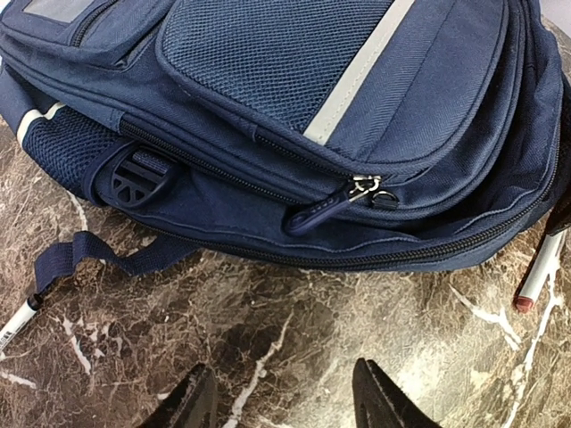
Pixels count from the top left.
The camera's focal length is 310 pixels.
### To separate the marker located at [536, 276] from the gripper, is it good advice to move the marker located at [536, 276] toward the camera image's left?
no

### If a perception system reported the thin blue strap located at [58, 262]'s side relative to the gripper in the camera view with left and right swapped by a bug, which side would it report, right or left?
right

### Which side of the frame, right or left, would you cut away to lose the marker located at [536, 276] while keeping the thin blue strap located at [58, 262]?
right

